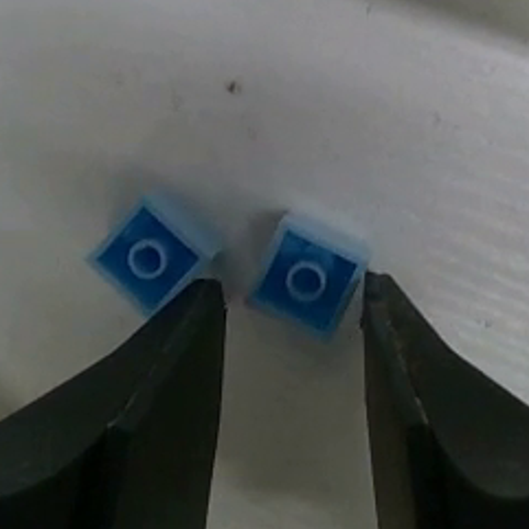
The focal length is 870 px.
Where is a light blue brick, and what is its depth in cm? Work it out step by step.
Position in the image: (314, 266)
Edges: (289, 320), (331, 228)
Apparent size = √((331 - 289)² + (320 - 228)²) = 101 px
Real size ≈ 1.8 cm
Depth = focal length × real size / apparent size = 870 × 1.8 / 101 = 15.5 cm
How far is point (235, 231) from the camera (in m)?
0.154
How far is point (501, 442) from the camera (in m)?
0.079
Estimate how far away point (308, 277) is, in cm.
14.5
